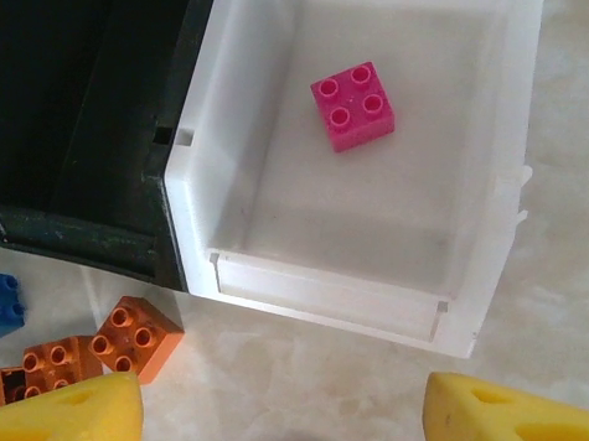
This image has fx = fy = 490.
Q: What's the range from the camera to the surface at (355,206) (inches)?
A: 9.5 inches
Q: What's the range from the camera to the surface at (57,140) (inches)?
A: 10.7 inches
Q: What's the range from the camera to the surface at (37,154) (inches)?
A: 10.2 inches
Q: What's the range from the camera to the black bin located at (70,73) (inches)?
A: 10.7 inches
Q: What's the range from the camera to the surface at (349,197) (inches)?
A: 9.5 inches
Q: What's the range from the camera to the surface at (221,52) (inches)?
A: 7.3 inches
